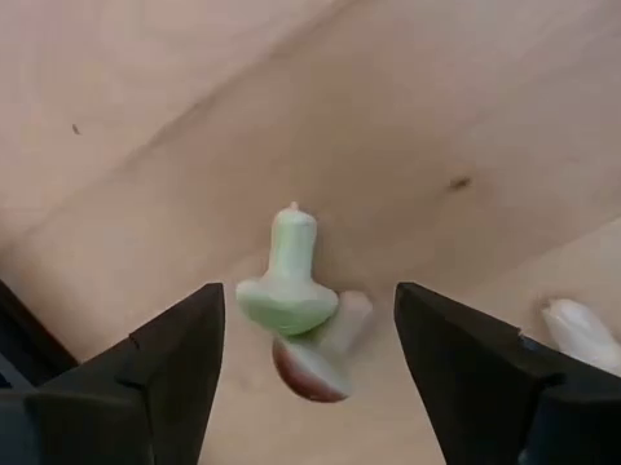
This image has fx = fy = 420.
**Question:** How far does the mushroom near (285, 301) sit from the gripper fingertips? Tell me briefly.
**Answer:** The mushroom near (285, 301) sits 1.0 centimeters from the gripper's fingertips.

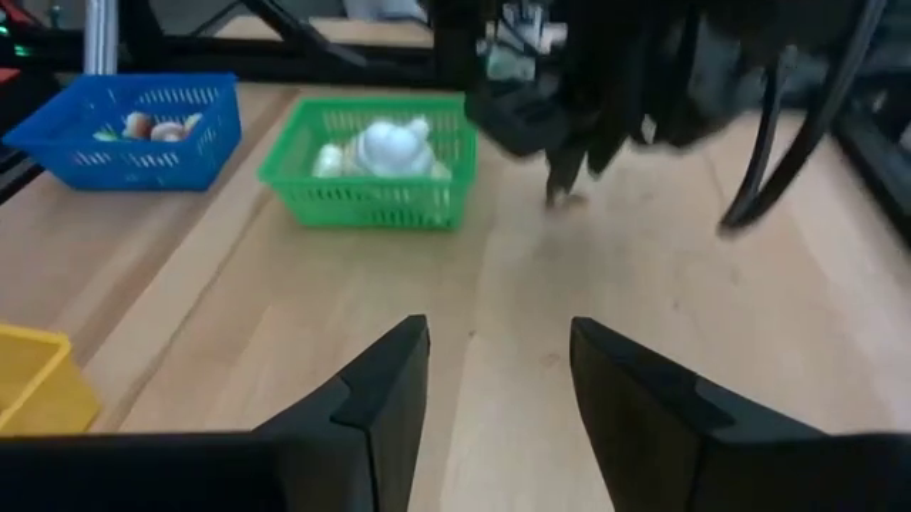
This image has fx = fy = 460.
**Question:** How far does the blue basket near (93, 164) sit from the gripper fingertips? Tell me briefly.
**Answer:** The blue basket near (93, 164) sits 42.2 centimeters from the gripper's fingertips.

